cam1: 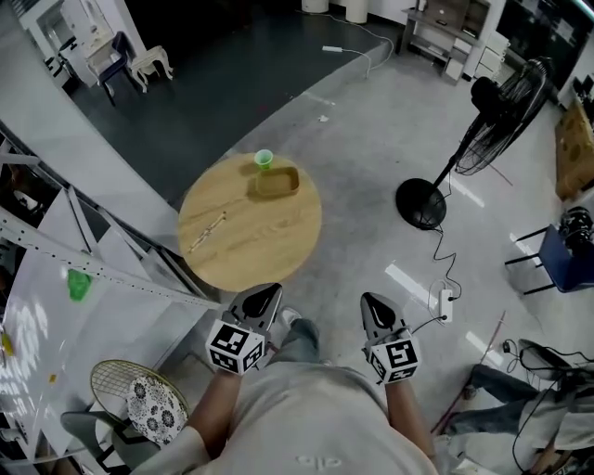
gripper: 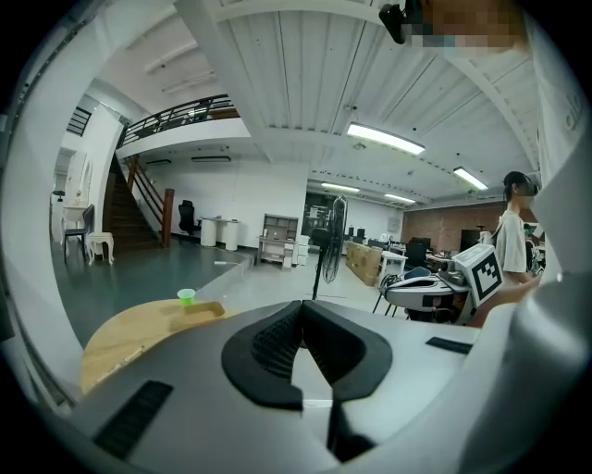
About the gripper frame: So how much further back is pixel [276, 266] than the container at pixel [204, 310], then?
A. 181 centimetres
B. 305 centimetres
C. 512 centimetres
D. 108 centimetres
B. 305 centimetres
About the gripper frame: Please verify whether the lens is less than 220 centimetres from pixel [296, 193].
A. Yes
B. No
B. No
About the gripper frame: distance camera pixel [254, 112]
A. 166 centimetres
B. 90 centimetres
A. 166 centimetres
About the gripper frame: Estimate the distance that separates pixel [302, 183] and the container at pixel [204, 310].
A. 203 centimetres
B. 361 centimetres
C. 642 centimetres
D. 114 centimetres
B. 361 centimetres
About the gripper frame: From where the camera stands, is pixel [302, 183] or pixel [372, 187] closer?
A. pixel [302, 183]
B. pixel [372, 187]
A. pixel [302, 183]
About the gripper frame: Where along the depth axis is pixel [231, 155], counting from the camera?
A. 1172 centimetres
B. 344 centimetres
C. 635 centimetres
B. 344 centimetres
